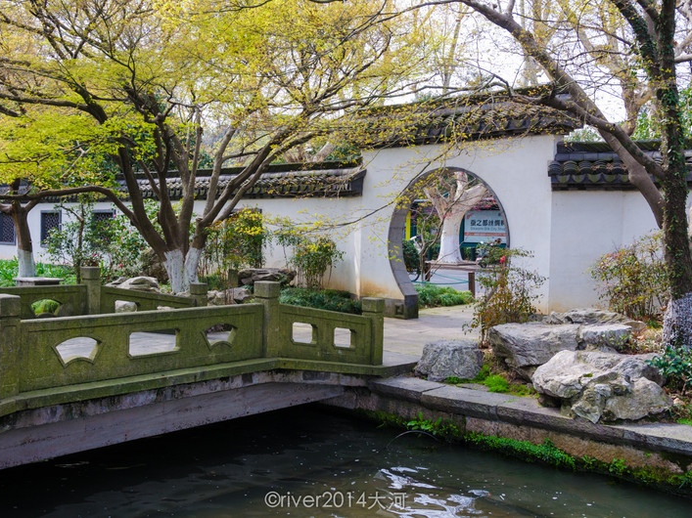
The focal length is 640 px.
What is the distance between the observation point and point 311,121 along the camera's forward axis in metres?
9.54

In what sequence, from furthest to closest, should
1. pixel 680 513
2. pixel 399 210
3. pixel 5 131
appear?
1. pixel 399 210
2. pixel 5 131
3. pixel 680 513

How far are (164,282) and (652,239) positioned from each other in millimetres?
9811

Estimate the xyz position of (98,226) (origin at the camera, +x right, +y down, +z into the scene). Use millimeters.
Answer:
(-5743, -761, 14816)

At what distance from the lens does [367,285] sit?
1266 centimetres

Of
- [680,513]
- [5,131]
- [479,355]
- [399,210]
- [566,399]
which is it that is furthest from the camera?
[399,210]

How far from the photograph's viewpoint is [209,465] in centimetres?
642

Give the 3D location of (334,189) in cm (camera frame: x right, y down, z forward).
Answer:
(-23, -134, 1228)

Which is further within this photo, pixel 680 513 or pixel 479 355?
pixel 479 355

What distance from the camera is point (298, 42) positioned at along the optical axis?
30.3ft

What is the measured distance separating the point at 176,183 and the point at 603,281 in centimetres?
1071

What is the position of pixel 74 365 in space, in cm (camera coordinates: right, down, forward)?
(-227, 89, 535)

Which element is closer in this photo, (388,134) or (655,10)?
(655,10)

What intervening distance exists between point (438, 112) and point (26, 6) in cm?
643

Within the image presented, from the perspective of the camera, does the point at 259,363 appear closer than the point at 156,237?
Yes

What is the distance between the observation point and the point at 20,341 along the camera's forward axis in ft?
16.3

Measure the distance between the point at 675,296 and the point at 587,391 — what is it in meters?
1.64

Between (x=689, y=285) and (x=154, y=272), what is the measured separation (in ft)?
35.8

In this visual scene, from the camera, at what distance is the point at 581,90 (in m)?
6.87

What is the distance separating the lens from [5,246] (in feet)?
69.7

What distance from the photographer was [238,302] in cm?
1171

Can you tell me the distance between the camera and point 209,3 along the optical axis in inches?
334

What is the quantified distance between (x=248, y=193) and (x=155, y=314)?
29.5 feet
